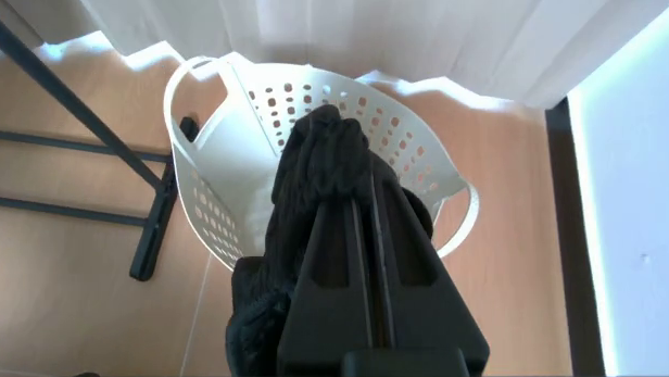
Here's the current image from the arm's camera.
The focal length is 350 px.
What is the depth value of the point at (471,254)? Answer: ~83.9 centimetres
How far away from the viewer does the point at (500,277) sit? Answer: ~82.1 centimetres
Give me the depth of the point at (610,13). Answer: ~68.5 centimetres
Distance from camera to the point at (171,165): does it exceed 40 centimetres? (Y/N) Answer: Y
